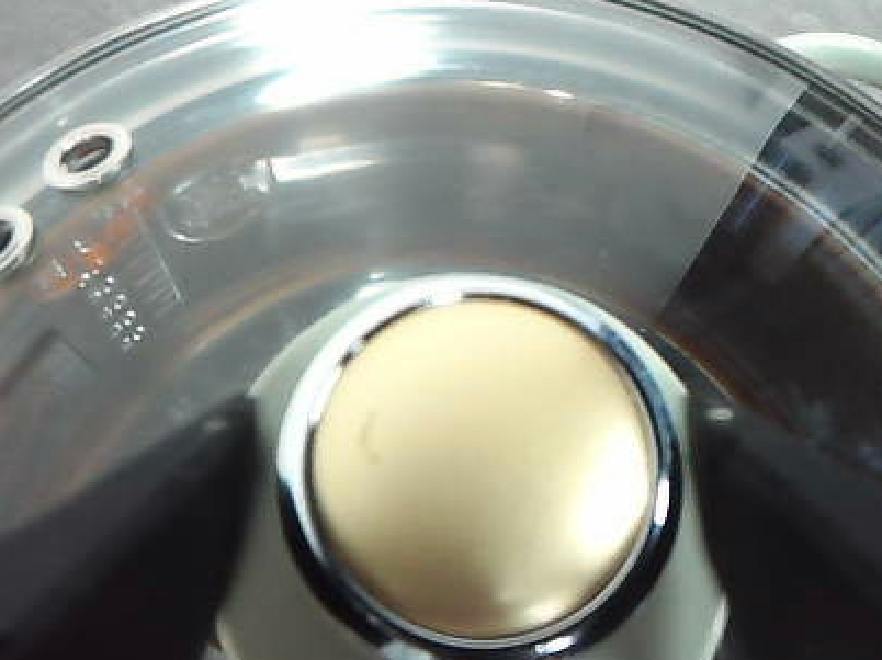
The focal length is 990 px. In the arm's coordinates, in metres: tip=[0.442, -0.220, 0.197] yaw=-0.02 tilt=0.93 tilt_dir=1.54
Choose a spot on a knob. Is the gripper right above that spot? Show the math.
Knob: at (488, 461)
Spot straight below the gripper: (469, 422)
Offset right in the picture ≈ 0.001 m
Offset up in the picture ≈ -0.013 m
Picture right, in the arm's axes = (cos(yaw), sin(yaw)) = (cos(-0.02), sin(-0.02)) = (1.000, -0.020)
Picture up, in the arm's axes = (-sin(yaw), cos(yaw)) = (0.020, 1.000)
Move = offset right · picture right + offset up · picture up = 0.001 · (1.000, -0.020) + (-0.013) · (0.020, 1.000) = (0.001, -0.013) m
New position = tip + move = (0.442, -0.220) + (0.001, -0.013) = (0.443, -0.233) m
Length of the move = √(0.001² + (-0.013)²) = 0.013 m
Lined up (within 0.02 m)? 0.013 < 0.02, so yes
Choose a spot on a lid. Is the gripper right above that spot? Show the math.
Lid: at (413, 132)
Spot straight below the gripper: (469, 422)
Offset right in the picture ≈ -0.012 m
Offset up in the picture ≈ 0.081 m
Picture right, in the arm's axes = (cos(yaw), sin(yaw)) = (cos(-0.02), sin(-0.02)) = (1.000, -0.020)
Picture up, in the arm's axes = (-sin(yaw), cos(yaw)) = (0.020, 1.000)
Move = offset right · picture right + offset up · picture up = -0.012 · (1.000, -0.020) + 0.081 · (0.020, 1.000) = (-0.010, 0.081) m
New position = tip + move = (0.442, -0.220) + (-0.010, 0.081) = (0.432, -0.139) m
Length of the move = √((-0.010)² + 0.081²) = 0.082 m
Lined up (within 0.02 m)? 0.082 ≥ 0.02, so no
